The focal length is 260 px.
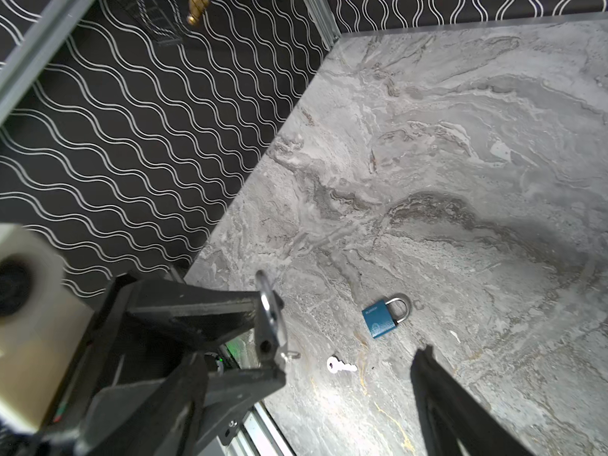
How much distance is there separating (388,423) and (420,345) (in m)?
0.093

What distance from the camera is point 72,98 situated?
425 millimetres

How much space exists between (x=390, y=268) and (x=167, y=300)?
1.011ft

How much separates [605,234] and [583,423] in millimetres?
177

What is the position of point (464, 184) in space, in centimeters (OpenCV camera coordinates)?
(23.1, -6.0, 36.1)

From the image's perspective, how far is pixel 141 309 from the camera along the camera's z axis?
0.449ft

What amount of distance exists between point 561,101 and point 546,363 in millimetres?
315

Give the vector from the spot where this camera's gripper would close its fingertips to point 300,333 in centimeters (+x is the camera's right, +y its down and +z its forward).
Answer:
(-0.6, 10.9, 31.5)

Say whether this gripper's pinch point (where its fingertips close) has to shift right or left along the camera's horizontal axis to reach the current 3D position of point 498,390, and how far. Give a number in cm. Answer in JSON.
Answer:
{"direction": "right", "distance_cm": 20.4}

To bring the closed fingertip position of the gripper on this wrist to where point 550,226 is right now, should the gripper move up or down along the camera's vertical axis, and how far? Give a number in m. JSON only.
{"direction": "up", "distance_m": 0.050}

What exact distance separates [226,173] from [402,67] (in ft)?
1.522

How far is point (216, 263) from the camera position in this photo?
1.901 feet

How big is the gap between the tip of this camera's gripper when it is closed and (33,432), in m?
0.118

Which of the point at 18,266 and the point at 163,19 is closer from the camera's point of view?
the point at 18,266

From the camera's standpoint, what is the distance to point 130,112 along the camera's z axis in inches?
19.13

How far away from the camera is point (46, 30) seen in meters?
0.365

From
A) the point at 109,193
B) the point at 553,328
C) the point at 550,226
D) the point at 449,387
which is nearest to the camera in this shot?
the point at 449,387

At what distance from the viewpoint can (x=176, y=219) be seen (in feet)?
2.054

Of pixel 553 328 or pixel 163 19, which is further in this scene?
pixel 163 19

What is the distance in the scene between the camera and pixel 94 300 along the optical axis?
0.570 meters

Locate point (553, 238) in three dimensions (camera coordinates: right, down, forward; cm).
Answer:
(28.7, 1.1, 28.8)

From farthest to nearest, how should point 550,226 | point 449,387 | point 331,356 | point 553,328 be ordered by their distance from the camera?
point 331,356 → point 550,226 → point 553,328 → point 449,387

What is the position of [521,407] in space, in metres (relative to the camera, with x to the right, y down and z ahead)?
(0.218, 0.168, 0.255)

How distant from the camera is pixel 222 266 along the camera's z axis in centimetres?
56.4

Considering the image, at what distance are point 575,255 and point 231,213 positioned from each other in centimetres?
58.8

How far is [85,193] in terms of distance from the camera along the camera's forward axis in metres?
0.487

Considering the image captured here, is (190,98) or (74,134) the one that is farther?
(190,98)
